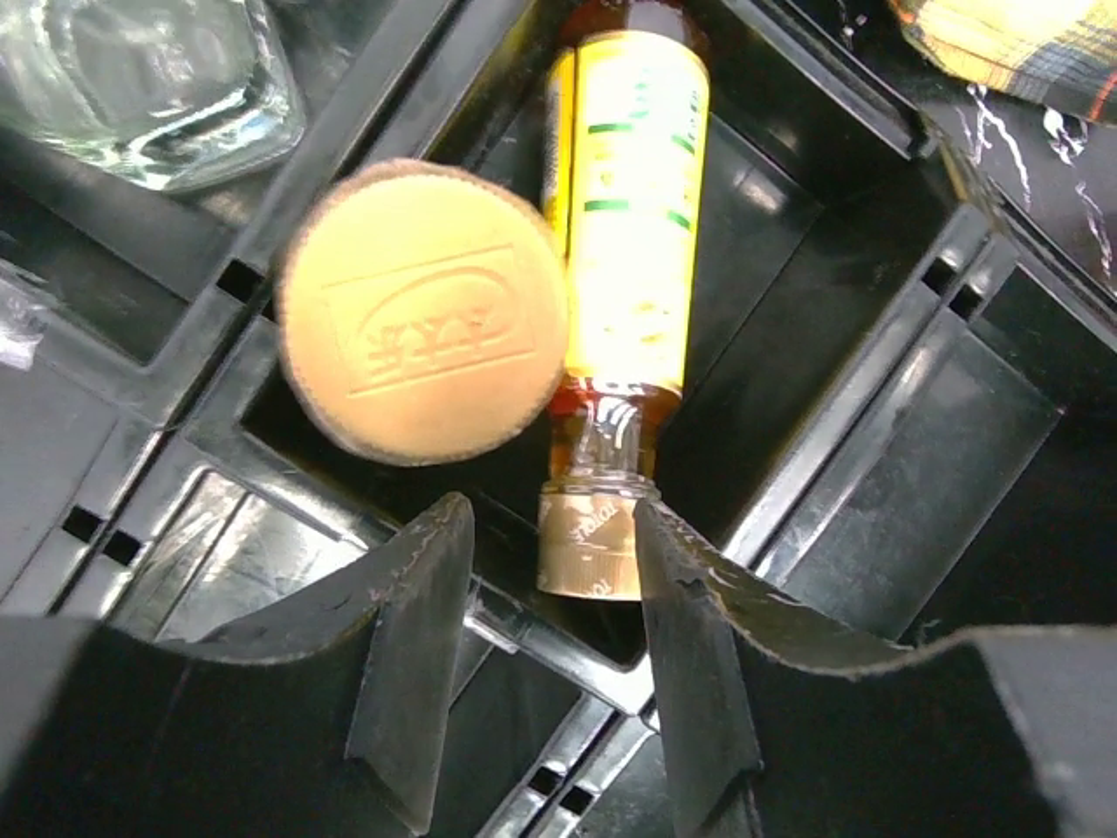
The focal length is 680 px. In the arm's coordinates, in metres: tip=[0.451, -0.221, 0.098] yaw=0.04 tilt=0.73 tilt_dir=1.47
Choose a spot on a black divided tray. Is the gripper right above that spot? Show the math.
Black divided tray: pixel (152, 274)
Where the gripper would land: (546, 500)
Error right in the image ≈ -0.115 m
Error up in the image ≈ 0.055 m
Image right, in the arm's axes = (cos(yaw), sin(yaw)) = (cos(0.04), sin(0.04)) = (0.999, 0.040)
Image up, in the arm's axes = (-sin(yaw), cos(yaw)) = (-0.040, 0.999)
Move = error right × image right + error up × image up = -0.115 × (0.999, 0.040) + 0.055 × (-0.040, 0.999) = (-0.117, 0.050) m
New position = tip + move = (0.451, -0.221) + (-0.117, 0.050) = (0.334, -0.171) m
Length of the move = √((-0.117)² + 0.050²) = 0.127 m
Lined up (within 0.02 m)? 0.127 ≥ 0.02, so no
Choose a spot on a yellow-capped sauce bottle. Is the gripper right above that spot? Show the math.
Yellow-capped sauce bottle: pixel (630, 79)
Where the gripper would land: (546, 500)
Error right in the image ≈ 0.021 m
Error up in the image ≈ 0.101 m
Image right, in the arm's axes = (cos(yaw), sin(yaw)) = (cos(0.04), sin(0.04)) = (0.999, 0.040)
Image up, in the arm's axes = (-sin(yaw), cos(yaw)) = (-0.040, 0.999)
Move = error right × image right + error up × image up = 0.021 × (0.999, 0.040) + 0.101 × (-0.040, 0.999) = (0.017, 0.102) m
New position = tip + move = (0.451, -0.221) + (0.017, 0.102) = (0.468, -0.119) m
Length of the move = √(0.017² + 0.102²) = 0.103 m
Lined up (within 0.02 m)? 0.103 ≥ 0.02, so no
